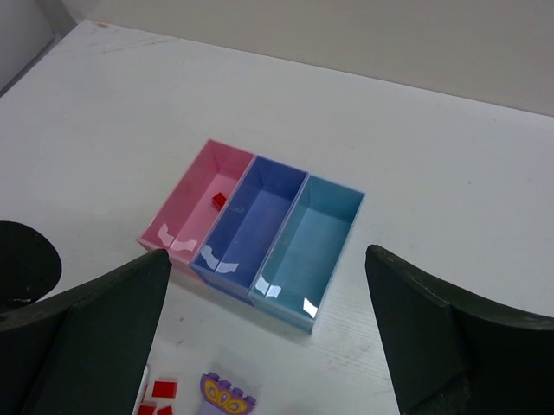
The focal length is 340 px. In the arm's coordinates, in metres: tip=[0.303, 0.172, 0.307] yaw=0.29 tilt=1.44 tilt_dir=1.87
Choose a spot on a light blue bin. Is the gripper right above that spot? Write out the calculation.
Light blue bin: pixel (289, 287)
Spot straight below the gripper: (291, 360)
Gap right in the picture ≈ 0.001 m
Gap up in the picture ≈ 0.083 m
Picture right, in the arm's axes = (cos(yaw), sin(yaw)) = (cos(0.29), sin(0.29)) = (0.958, 0.286)
Picture up, in the arm's axes = (-sin(yaw), cos(yaw)) = (-0.286, 0.958)
Move = gap right · picture right + gap up · picture up = 0.001 · (0.958, 0.286) + 0.083 · (-0.286, 0.958) = (-0.023, 0.080) m
Target = tip + move = (0.303, 0.172) + (-0.023, 0.080) = (0.280, 0.252) m
Distance to move = √((-0.023)² + 0.080²) = 0.083 m
Lined up (within 0.02 m)? 0.083 ≥ 0.02, so no
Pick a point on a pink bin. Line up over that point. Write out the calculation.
Pink bin: pixel (182, 225)
Spot straight below the gripper: (291, 360)
Gap right in the picture ≈ -0.145 m
Gap up in the picture ≈ 0.174 m
Picture right, in the arm's axes = (cos(yaw), sin(yaw)) = (cos(0.29), sin(0.29)) = (0.958, 0.286)
Picture up, in the arm's axes = (-sin(yaw), cos(yaw)) = (-0.286, 0.958)
Move = gap right · picture right + gap up · picture up = -0.145 · (0.958, 0.286) + 0.174 · (-0.286, 0.958) = (-0.189, 0.125) m
Target = tip + move = (0.303, 0.172) + (-0.189, 0.125) = (0.114, 0.297) m
Distance to move = √((-0.189)² + 0.125²) = 0.227 m
Already lined up (within 0.02 m)? 0.227 ≥ 0.02, so no
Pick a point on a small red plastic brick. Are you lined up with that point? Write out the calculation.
Small red plastic brick: pixel (164, 388)
Spot straight below the gripper: (291, 360)
Gap right in the picture ≈ -0.141 m
Gap up in the picture ≈ -0.029 m
Picture right, in the arm's axes = (cos(yaw), sin(yaw)) = (cos(0.29), sin(0.29)) = (0.958, 0.286)
Picture up, in the arm's axes = (-sin(yaw), cos(yaw)) = (-0.286, 0.958)
Move = gap right · picture right + gap up · picture up = -0.141 · (0.958, 0.286) + (-0.029) · (-0.286, 0.958) = (-0.127, -0.068) m
Target = tip + move = (0.303, 0.172) + (-0.127, -0.068) = (0.176, 0.104) m
Distance to move = √((-0.127)² + (-0.068)²) = 0.144 m
Lined up (within 0.02 m)? 0.144 ≥ 0.02, so no
